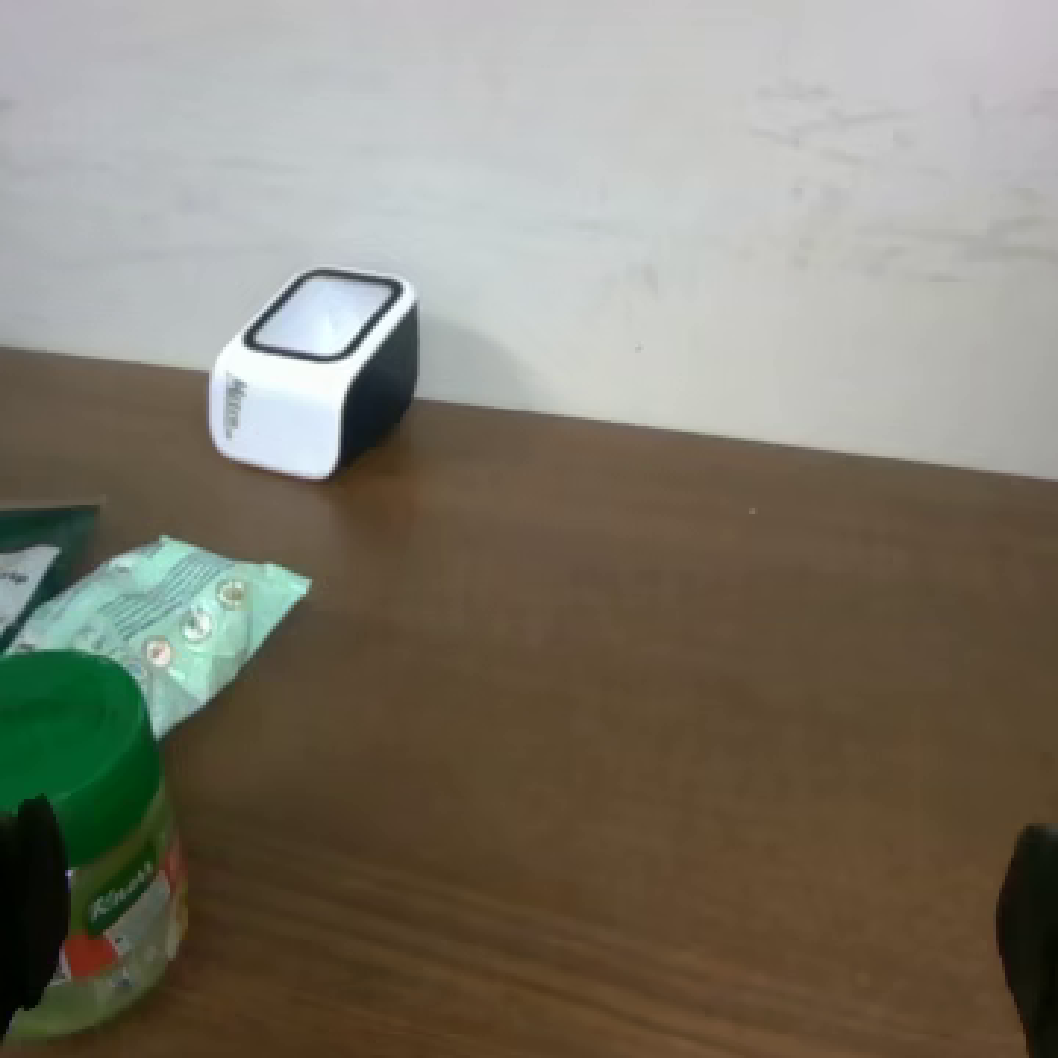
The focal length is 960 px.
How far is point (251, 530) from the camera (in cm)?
49.7
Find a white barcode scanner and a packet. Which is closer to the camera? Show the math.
White barcode scanner: at (318, 368), depth ≈ 52.7 cm
Packet: at (174, 612), depth ≈ 35.3 cm
Comparison: 35.3 < 52.7
Answer: packet
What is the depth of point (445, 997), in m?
0.269
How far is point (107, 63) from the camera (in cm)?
60.4
